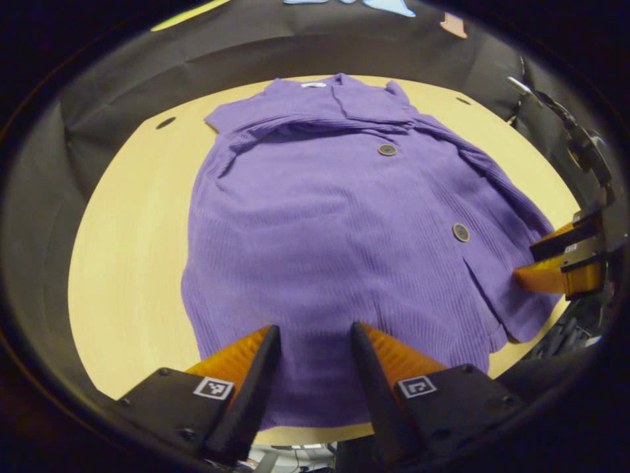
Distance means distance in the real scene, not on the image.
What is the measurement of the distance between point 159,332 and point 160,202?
19.9cm

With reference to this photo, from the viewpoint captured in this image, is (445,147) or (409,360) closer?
(409,360)

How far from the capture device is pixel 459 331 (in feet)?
0.454

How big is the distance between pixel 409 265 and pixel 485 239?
114 millimetres

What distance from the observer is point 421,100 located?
0.363 metres

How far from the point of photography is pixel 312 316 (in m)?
0.155

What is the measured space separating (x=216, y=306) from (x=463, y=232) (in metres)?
0.258

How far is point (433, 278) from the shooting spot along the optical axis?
0.166 metres

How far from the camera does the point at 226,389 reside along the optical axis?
0.060 meters

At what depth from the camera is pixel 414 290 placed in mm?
162

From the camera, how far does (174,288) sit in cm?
17.6

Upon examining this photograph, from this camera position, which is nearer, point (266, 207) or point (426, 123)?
point (266, 207)

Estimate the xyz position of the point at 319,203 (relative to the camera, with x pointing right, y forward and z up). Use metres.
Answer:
(0.004, 0.205, 0.037)

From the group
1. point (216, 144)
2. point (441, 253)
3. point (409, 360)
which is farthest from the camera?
point (216, 144)

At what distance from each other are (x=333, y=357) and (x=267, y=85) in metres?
0.664

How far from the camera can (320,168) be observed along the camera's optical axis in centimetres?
23.0

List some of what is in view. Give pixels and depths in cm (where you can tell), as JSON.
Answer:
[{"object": "pale wooden table", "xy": [125, 263]}, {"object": "purple ribbed cardigan", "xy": [329, 223], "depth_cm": 19.5}]

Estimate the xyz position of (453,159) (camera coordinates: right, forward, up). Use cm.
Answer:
(20.1, 23.9, 12.9)
